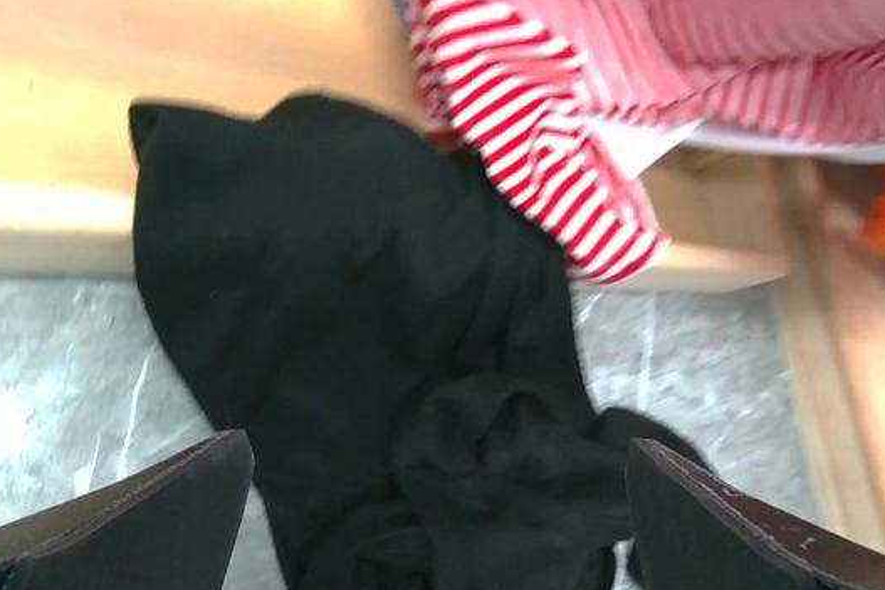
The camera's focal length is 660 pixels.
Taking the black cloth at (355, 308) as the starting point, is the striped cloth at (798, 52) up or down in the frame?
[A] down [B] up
[B] up
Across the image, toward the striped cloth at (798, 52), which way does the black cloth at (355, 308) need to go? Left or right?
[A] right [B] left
[A] right
